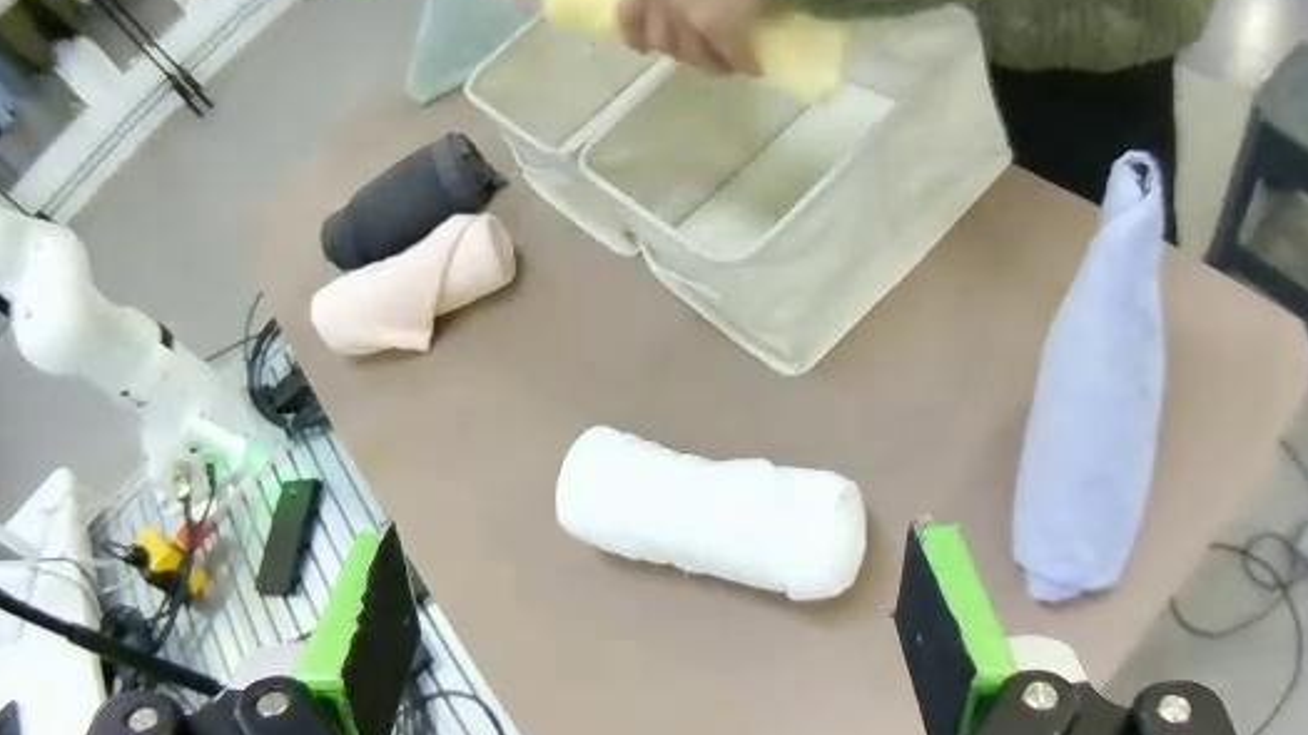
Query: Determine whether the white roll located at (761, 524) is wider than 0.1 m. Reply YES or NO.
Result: NO.
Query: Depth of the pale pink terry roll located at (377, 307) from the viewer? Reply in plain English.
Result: 0.864 m from the camera.
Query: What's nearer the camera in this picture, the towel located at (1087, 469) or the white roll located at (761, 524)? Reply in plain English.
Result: I'd say the towel.
